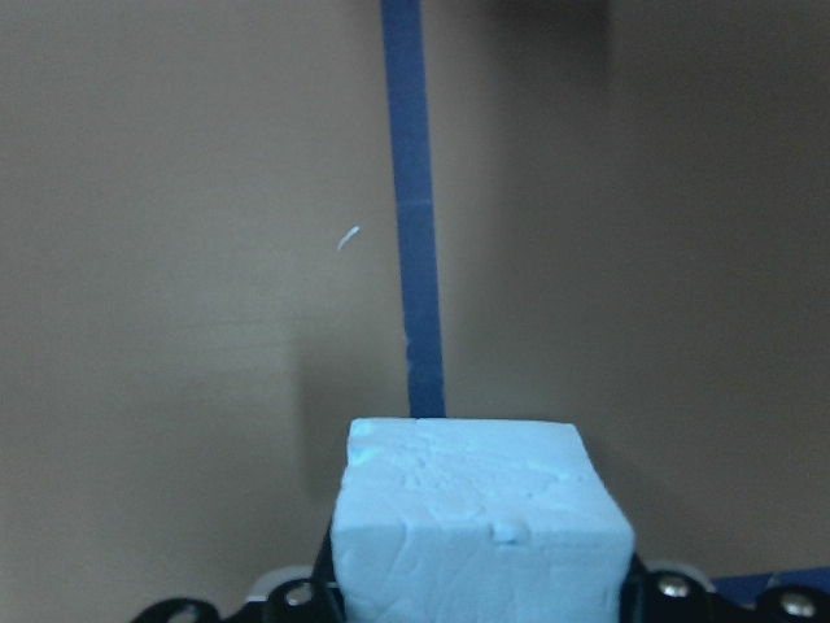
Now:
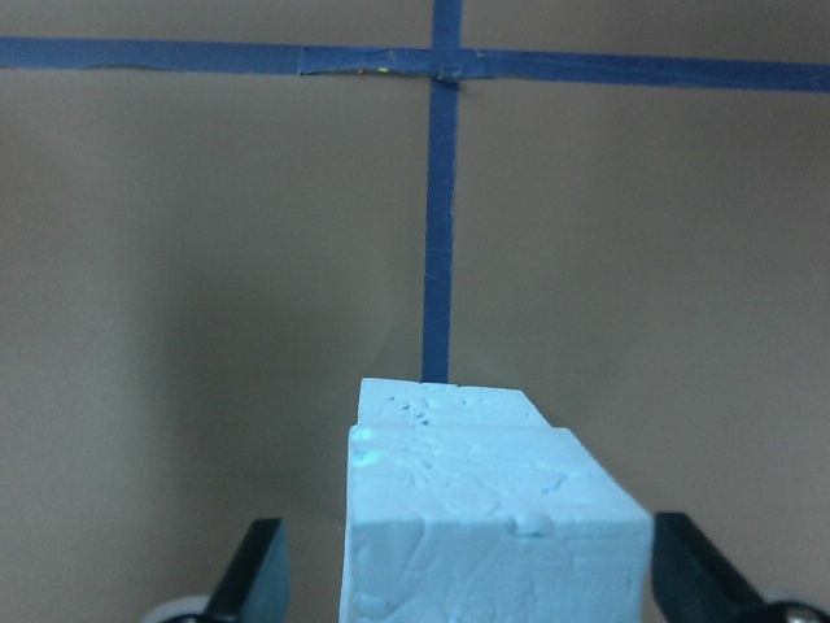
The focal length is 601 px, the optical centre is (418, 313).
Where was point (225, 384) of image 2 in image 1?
out of view
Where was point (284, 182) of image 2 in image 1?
out of view
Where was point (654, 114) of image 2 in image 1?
out of view
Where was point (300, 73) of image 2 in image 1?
out of view
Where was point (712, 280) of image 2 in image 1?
out of view
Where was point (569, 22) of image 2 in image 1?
out of view
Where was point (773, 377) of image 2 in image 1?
out of view
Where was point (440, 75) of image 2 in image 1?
out of view
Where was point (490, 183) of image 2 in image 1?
out of view
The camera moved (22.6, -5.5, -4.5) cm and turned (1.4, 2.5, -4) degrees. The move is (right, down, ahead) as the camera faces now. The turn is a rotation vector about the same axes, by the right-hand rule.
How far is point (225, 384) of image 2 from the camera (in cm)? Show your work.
Same point in image 1: out of view, so can't triangulate
Estimated depth ≈ 21.9 cm
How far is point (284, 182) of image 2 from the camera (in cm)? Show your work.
Same point in image 1: out of view, so can't triangulate
Estimated depth ≈ 21.0 cm
